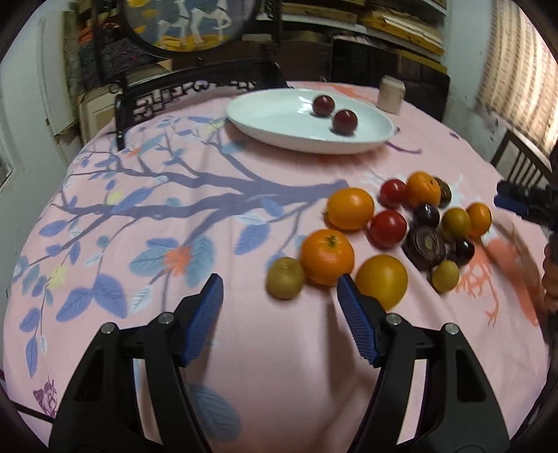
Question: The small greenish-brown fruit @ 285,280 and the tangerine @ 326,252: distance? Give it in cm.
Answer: roughly 3.0 centimeters

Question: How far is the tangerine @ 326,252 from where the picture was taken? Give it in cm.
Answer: roughly 12.9 centimeters

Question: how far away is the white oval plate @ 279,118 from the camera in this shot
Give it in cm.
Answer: roughly 32.1 centimeters

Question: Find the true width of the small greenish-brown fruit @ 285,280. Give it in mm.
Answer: roughly 23 millimeters

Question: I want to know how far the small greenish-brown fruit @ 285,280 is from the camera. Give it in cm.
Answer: roughly 12.6 centimeters

